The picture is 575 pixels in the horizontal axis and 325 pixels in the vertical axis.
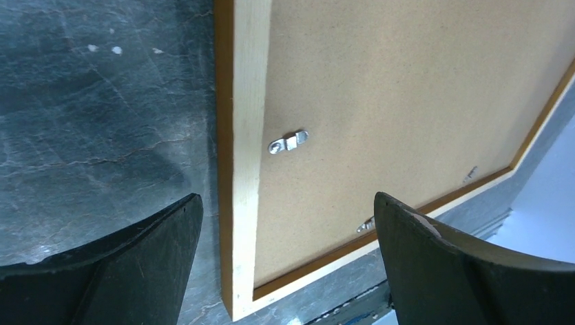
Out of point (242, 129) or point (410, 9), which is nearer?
point (242, 129)

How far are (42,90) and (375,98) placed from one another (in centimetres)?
16.2

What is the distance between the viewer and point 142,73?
11.5 cm

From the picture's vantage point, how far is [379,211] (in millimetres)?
138

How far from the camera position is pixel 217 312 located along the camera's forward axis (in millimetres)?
228

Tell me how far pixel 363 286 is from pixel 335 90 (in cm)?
29.9

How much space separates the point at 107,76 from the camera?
109 mm

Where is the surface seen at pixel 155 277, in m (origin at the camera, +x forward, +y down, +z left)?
(0.097, 0.038, 0.043)

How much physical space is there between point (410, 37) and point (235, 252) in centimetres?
16.1

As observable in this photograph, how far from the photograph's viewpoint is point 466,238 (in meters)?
0.087

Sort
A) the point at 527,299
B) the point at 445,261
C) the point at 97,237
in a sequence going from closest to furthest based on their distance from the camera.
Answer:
the point at 527,299
the point at 445,261
the point at 97,237

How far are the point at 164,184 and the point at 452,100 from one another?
226mm

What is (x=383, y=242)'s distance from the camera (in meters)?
0.131

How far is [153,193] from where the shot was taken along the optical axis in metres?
0.144

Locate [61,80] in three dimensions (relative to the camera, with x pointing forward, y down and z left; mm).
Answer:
(102, -28, 78)

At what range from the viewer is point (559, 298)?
0.159ft

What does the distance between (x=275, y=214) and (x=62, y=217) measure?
0.353 feet

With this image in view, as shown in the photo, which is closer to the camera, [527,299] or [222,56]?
[527,299]

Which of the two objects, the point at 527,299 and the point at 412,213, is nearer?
the point at 527,299

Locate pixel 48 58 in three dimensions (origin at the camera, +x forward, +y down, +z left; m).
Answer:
(0.097, -0.034, 0.078)

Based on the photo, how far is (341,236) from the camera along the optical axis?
9.95 inches

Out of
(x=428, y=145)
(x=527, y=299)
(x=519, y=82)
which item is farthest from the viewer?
(x=519, y=82)
